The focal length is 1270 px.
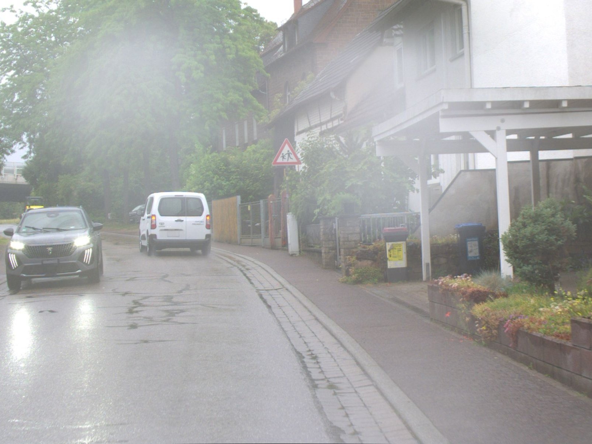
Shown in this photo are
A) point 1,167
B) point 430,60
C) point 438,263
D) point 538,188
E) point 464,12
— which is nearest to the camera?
point 438,263

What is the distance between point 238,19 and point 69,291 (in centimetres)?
3735

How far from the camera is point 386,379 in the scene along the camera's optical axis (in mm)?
10731

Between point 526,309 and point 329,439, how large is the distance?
4618 millimetres

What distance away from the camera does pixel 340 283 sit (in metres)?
22.3

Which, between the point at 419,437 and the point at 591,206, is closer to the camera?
the point at 419,437

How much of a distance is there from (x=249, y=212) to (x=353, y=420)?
113 feet

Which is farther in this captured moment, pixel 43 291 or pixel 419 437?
pixel 43 291

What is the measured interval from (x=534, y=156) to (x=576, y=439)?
1886cm

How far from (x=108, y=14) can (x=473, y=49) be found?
1750 inches

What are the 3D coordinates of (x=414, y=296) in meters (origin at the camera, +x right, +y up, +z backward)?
(1.74, -1.10, -18.77)

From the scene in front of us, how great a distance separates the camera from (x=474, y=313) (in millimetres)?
12885

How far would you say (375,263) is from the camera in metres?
22.1

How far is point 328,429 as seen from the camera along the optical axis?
8.56m

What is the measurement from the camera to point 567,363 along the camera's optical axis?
9.81 metres

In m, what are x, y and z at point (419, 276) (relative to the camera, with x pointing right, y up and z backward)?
(2.13, -0.94, -21.81)

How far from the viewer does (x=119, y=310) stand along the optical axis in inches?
702

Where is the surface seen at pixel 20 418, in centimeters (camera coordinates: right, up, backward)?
(-195, -138, -894)

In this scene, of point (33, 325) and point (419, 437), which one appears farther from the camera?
point (33, 325)

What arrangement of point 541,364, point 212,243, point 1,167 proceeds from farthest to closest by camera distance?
1. point 1,167
2. point 212,243
3. point 541,364

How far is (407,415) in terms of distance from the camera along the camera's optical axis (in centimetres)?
888

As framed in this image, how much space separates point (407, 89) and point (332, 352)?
21834 millimetres

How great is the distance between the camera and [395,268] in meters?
22.0
